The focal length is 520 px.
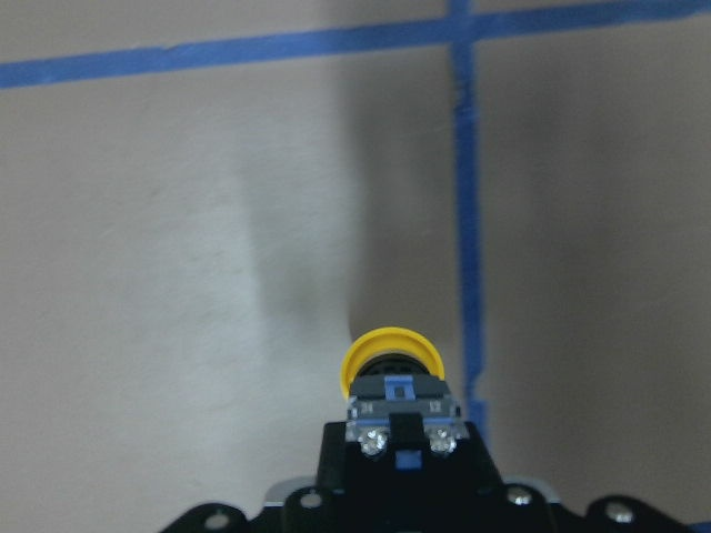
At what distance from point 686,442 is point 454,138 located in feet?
0.655

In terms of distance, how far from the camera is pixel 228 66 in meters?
0.225

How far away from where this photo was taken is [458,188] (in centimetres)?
24.1

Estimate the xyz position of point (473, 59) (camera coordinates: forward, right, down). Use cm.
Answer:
(23.5, 5.3, -9.6)

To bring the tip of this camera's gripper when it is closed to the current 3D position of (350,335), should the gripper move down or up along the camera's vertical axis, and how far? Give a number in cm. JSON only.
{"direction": "up", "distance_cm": 2.6}

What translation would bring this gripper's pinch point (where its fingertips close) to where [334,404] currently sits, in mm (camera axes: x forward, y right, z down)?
(87, -24, 8)

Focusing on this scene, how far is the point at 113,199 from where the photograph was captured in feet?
0.744

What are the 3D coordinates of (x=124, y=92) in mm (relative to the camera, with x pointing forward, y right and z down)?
(223, -101, -76)

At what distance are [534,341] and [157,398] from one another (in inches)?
7.17

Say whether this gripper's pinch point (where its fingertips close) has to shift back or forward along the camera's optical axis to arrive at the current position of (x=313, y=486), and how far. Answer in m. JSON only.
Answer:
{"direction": "back", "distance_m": 0.040}

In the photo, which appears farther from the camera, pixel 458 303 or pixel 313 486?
pixel 458 303

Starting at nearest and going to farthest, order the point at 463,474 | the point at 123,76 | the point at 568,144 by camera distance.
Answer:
the point at 463,474 < the point at 123,76 < the point at 568,144

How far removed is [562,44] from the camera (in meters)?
0.239

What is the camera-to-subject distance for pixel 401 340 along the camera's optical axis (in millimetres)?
187

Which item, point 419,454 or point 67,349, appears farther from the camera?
point 67,349

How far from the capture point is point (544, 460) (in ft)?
0.857

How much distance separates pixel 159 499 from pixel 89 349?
78mm

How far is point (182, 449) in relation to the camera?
0.242 m

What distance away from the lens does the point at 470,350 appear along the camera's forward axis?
25.0cm

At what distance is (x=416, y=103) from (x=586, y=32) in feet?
0.284

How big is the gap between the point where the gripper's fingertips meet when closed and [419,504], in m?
0.045

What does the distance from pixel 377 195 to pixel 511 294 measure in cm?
8.1

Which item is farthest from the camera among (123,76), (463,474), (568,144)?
(568,144)

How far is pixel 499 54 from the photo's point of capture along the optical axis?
0.236m

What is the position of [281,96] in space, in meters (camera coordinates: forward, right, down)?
(0.229, -0.034, -0.077)

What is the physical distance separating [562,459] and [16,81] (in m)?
0.309

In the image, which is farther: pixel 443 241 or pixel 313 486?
pixel 443 241
